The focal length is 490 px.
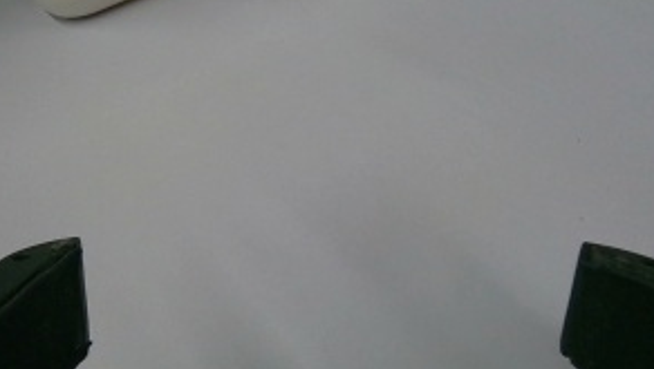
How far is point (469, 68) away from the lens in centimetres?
26.6

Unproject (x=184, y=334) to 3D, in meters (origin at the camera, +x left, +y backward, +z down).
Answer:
(0.050, -0.165, 0.053)

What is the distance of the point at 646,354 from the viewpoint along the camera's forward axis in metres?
0.076

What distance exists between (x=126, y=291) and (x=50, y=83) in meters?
0.172

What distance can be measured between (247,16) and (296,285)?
20.8 centimetres

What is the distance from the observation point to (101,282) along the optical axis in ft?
0.593

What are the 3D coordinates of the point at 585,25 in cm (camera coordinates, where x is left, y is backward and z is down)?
(-14.0, -28.7, -8.6)

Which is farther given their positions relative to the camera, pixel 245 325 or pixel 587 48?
pixel 587 48

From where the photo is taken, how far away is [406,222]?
196 mm

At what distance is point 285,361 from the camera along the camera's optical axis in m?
0.157

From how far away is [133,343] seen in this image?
163 millimetres

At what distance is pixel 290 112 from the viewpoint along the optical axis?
248mm

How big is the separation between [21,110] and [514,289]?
0.880 ft

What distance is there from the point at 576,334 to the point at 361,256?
102mm

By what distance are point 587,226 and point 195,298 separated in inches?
5.84

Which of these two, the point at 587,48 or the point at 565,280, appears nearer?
the point at 565,280

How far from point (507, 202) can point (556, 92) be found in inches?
3.09

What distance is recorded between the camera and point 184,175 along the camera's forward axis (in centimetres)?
22.1

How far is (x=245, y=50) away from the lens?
0.958 ft

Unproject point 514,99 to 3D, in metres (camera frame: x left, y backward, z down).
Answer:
(-0.088, -0.246, -0.040)

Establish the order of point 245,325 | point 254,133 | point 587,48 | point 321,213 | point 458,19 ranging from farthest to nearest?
point 458,19 > point 587,48 > point 254,133 > point 321,213 > point 245,325

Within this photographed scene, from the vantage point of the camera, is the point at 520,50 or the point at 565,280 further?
the point at 520,50

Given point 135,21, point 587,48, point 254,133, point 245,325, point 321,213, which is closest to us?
point 245,325
